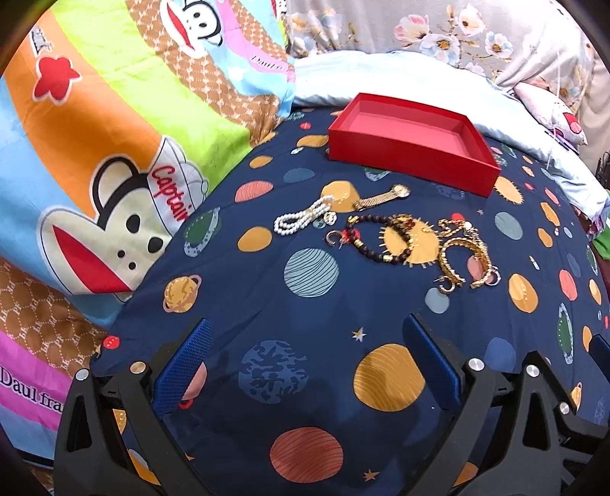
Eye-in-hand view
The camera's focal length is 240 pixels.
Input: Would you say the navy planet-print bedspread at pixel <266, 289> or the pale blue pillow at pixel <438, 88> is farther from the camera? Answer in a sentence.
Output: The pale blue pillow, it's more distant.
Input: What depth would a depth sensor at the camera report for pixel <395, 307> in inches? Tell me briefly.
Output: About 7.1 inches from the camera.
Input: how far is it the navy planet-print bedspread at pixel <266, 289> to the gold watch at pixel <381, 198>
In inches, please. Tell me briefly.
Output: Around 6.5 inches, point to point.
